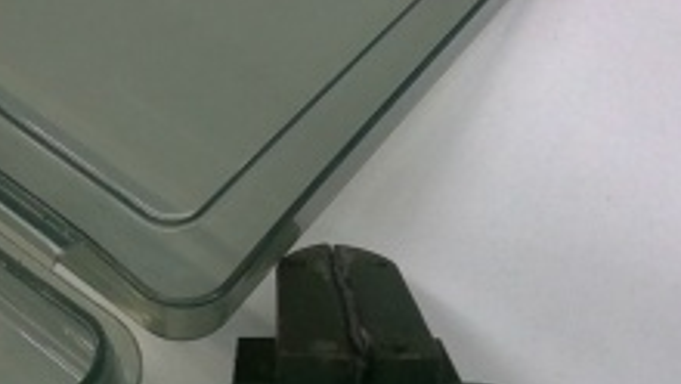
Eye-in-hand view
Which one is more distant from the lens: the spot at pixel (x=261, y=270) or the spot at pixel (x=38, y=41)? I'd go with the spot at pixel (x=38, y=41).
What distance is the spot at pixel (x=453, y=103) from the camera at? That's 13.9 centimetres.
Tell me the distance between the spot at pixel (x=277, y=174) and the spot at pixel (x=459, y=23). Roughly 5.2 centimetres in a straight line.
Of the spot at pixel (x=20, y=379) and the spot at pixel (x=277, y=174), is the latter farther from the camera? yes
